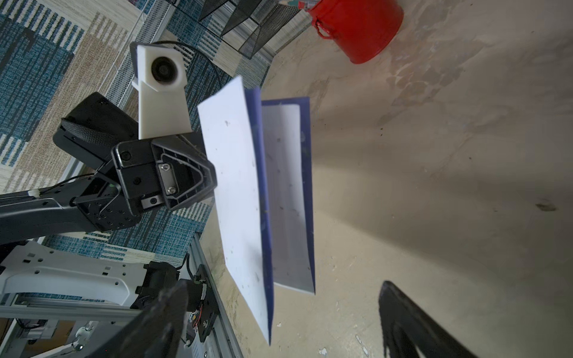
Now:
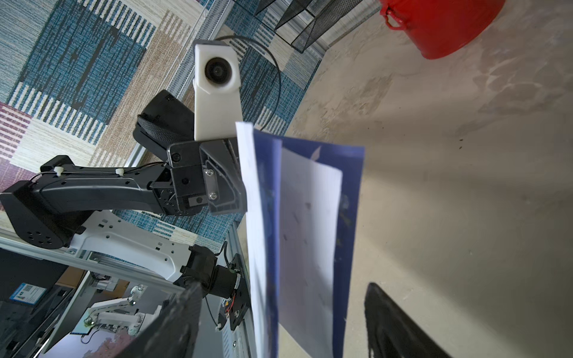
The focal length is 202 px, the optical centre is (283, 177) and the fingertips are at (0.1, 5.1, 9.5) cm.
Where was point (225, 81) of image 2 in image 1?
[172, 79]
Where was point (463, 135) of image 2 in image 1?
[382, 124]
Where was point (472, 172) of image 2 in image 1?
[390, 153]
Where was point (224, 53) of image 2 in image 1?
[170, 53]
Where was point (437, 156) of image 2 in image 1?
[365, 143]
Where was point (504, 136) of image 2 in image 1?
[408, 123]
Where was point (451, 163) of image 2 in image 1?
[376, 148]
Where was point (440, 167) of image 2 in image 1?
[368, 151]
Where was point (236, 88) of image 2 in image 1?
[182, 86]
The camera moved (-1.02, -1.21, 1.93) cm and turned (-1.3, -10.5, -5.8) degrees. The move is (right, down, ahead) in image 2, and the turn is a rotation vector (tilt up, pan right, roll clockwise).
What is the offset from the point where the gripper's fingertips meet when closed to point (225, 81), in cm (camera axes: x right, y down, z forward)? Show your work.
Same point in image 1: (172, 79)
Lens distortion: small
Without the rotation = (172, 79) rotated by (1.3, 10.5, 5.8) degrees = (225, 72)
Parallax in y = 72 - 81 = -9 px, too small to triangulate
Estimated depth ≈ 18.1 cm
Right of the camera ≈ -5.2 cm
Down from the camera ≈ -8.0 cm
From the fingertips = (right, down, depth) - fingertips = (-5.2, -8.0, 18.1) - (0.1, 5.1, 9.5) = (-5.3, -13.1, 8.6) cm
If I closed now, would that point be between the fingertips? no
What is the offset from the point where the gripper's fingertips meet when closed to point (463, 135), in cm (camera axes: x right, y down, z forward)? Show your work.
Same point in image 1: (382, 124)
Lens distortion: small
Without the rotation = (382, 124) rotated by (1.3, 10.5, 5.8) degrees = (440, 126)
Parallax in x = 440 - 463 = -23 px
Pixels from centre = 440 - 283 = 157 px
Depth = (focal length * move right - pixels from centre * move ahead) / parallax = (202 * (-1.02) - 157 * 1.93) / (-23) = (-206.04 - 303.01) / (-23) = -509.05 / (-23) = 22.1 cm
Right of the camera ≈ 19.9 cm
Down from the camera ≈ -4.3 cm
From the fingertips = (right, down, depth) - fingertips = (19.9, -4.3, 22.1) - (0.1, 5.1, 9.5) = (19.8, -9.4, 12.6) cm
If I closed now, would that point be between the fingertips? no
